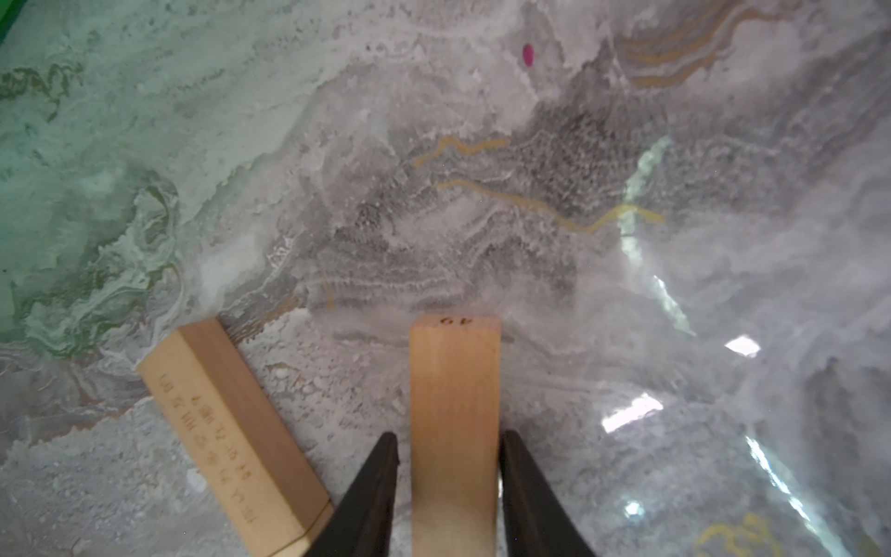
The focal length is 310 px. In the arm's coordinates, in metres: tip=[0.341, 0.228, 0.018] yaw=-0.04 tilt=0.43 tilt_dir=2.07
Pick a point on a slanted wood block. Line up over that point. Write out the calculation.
Slanted wood block: pixel (454, 386)
Where the gripper would land: (447, 451)
Error right in the picture ≈ 0.003 m
Error up in the picture ≈ 0.024 m
Picture right, in the arm's axes = (cos(yaw), sin(yaw)) = (cos(-0.04), sin(-0.04)) = (0.999, -0.040)
Picture up, in the arm's axes = (-sin(yaw), cos(yaw)) = (0.040, 0.999)
Move = error right * picture right + error up * picture up = 0.003 * (0.999, -0.040) + 0.024 * (0.040, 0.999) = (0.004, 0.024) m
Target = tip + move = (0.341, 0.228) + (0.004, 0.024) = (0.345, 0.252) m
Distance to move = sqrt(0.004^2 + 0.024^2) = 0.024 m
Lined up to begin with (within 0.02 m)? 0.024 >= 0.02, so no
